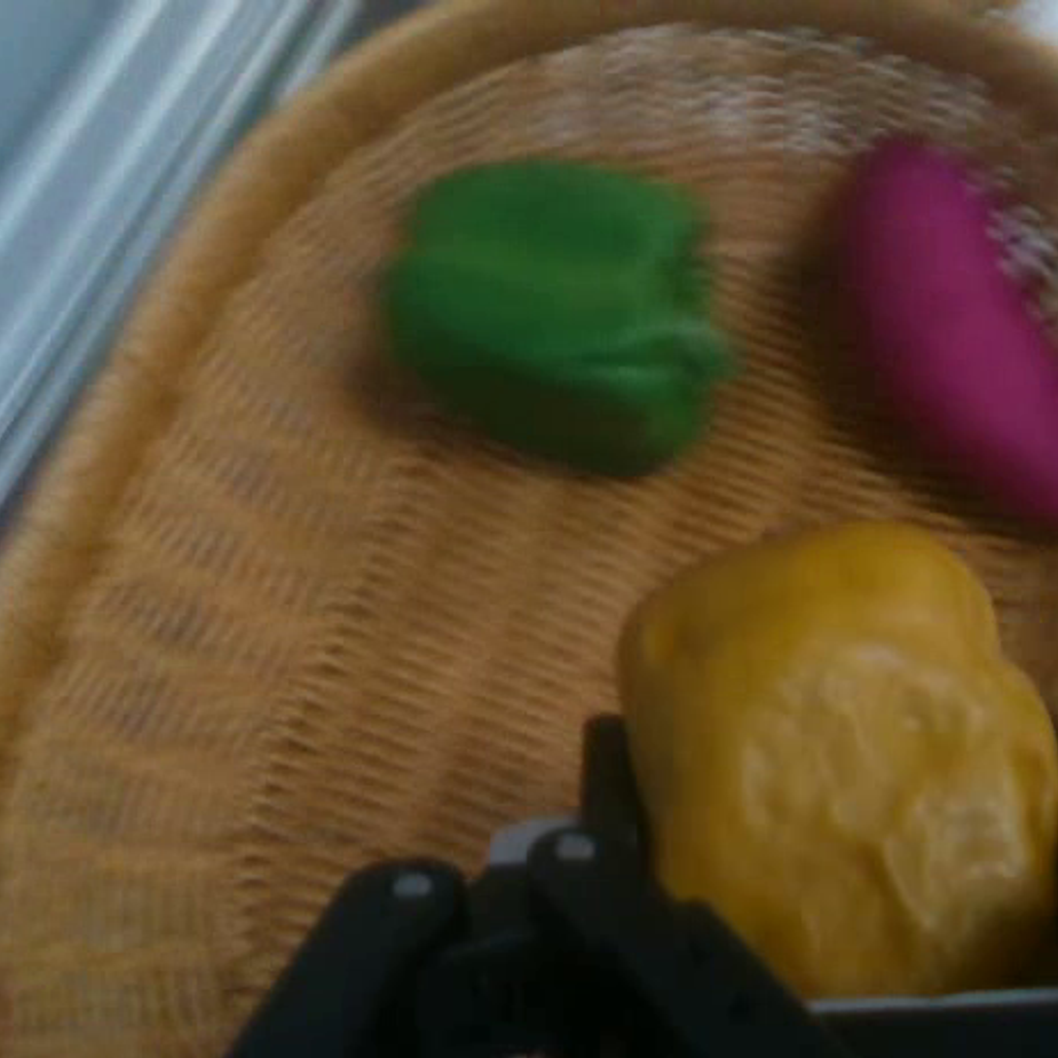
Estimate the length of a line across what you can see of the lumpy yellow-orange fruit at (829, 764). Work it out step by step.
Actual size ≈ 4.5 cm
Opposite edges: (639, 783), (1056, 742)
Size in pixels = √((1056 − 639)² + (783 − 742)²) = 419 px
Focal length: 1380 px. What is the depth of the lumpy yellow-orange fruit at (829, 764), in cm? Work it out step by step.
Depth = focal length × actual size / size in pixels = 1380 × 4.5 / 419 = 14.8 cm
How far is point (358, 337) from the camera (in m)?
0.375
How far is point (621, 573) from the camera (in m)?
0.359
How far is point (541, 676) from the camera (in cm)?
35.3
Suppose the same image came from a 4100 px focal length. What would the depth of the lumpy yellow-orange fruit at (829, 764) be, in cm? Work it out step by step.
Depth = focal length × actual size / size in pixels = 4100 × 4.5 / 419 = 44.0 cm
